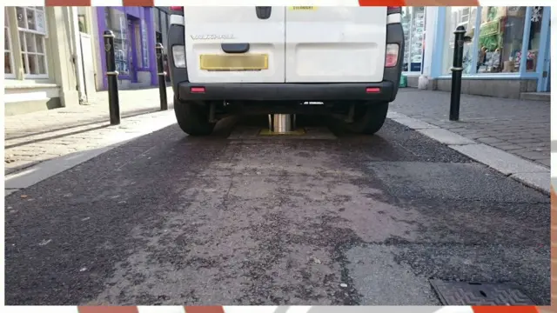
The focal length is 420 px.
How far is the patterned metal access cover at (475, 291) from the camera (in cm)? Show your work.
Opposite edges: (435, 293), (531, 298)
Actual size ≈ 35.8 cm
Apparent size = √((531 − 435)² + (298 − 293)²) = 96 px
Depth = focal length × actual size / apparent size = 420 × 35.8 / 96 = 156.6 cm
